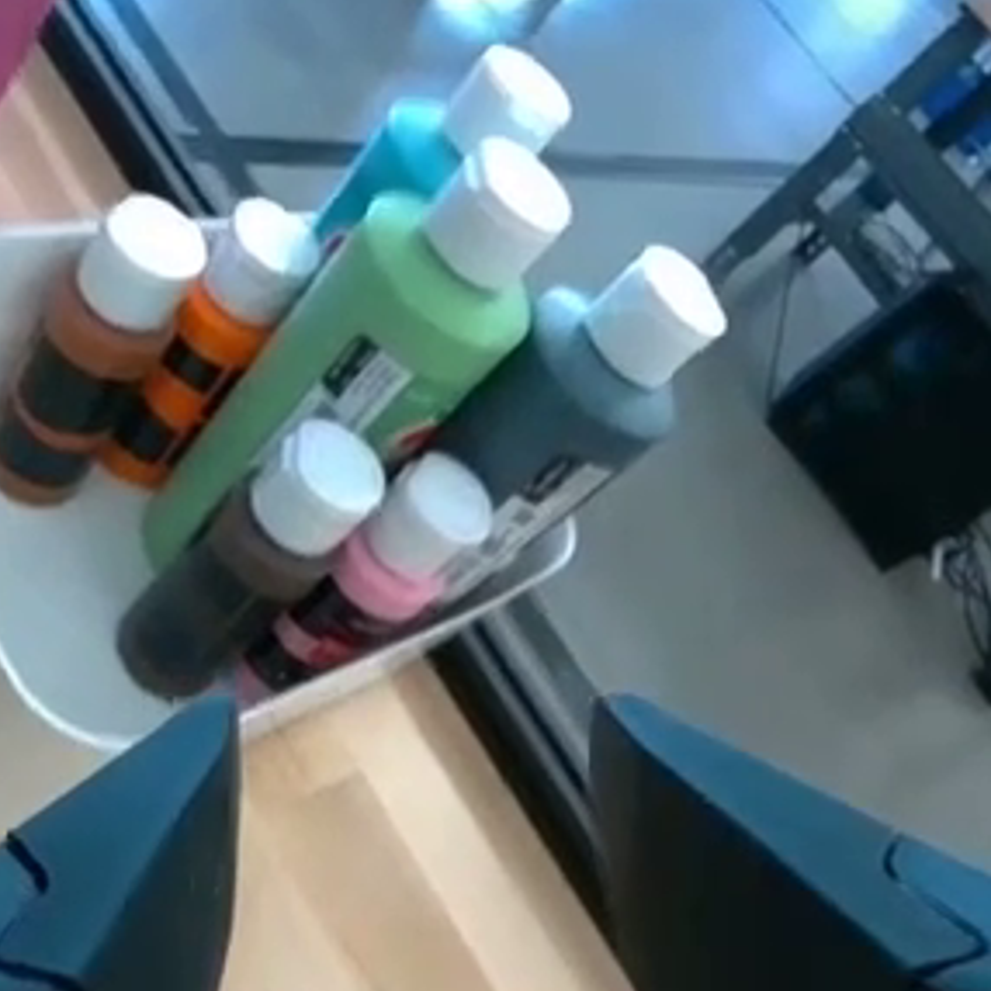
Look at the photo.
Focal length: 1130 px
Question: In a pixel editor, which arrow, right or left, would you hold to drag a marker placed on the white cap at 653,317 over to the paint bottle at 112,299?
Answer: left

Question: Cutting the photo along a vertical line between the paint bottle at 112,299 and the white cap at 653,317, which half, right or left, would the paint bottle at 112,299 end up in?
Answer: left

